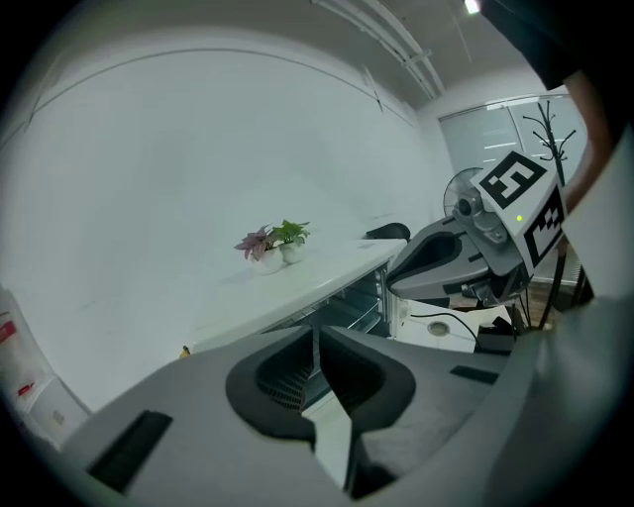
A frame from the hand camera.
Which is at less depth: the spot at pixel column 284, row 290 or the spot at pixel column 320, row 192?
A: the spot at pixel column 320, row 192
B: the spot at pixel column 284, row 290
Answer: B: the spot at pixel column 284, row 290
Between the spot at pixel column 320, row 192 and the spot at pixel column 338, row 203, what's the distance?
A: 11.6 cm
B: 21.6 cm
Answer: A: 11.6 cm
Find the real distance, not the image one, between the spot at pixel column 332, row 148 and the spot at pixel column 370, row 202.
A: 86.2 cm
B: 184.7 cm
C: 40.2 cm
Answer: C: 40.2 cm
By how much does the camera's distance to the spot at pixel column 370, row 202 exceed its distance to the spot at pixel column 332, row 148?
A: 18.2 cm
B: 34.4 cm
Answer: A: 18.2 cm
